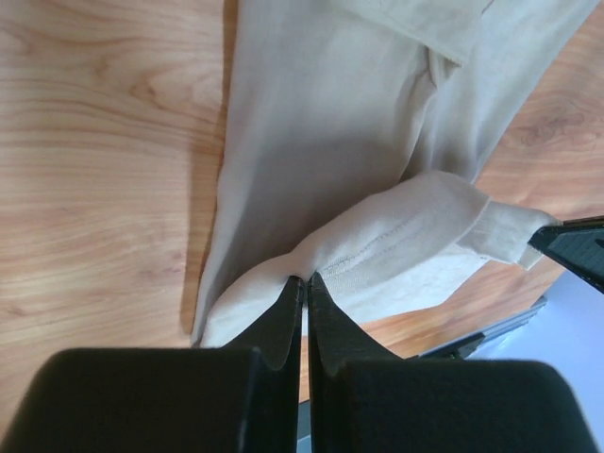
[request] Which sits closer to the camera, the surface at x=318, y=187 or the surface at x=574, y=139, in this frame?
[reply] The surface at x=318, y=187
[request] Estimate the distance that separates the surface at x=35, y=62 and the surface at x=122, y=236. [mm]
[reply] 82 millimeters
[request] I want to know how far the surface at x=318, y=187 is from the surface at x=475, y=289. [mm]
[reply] 364 millimeters
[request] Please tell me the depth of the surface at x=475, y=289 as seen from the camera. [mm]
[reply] 486 millimeters
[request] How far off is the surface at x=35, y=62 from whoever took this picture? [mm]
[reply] 119 millimeters
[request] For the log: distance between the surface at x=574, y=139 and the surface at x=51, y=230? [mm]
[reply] 410 millimeters
